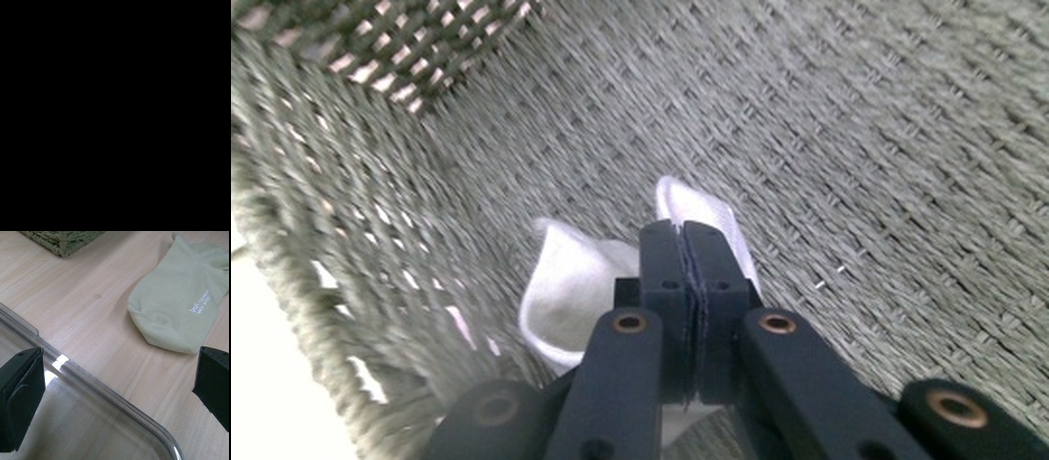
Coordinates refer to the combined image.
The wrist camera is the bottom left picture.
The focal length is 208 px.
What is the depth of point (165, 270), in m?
0.217
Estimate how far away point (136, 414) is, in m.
0.132
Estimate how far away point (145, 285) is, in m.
0.197
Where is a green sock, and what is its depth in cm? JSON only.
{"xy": [185, 303], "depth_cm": 19.8}
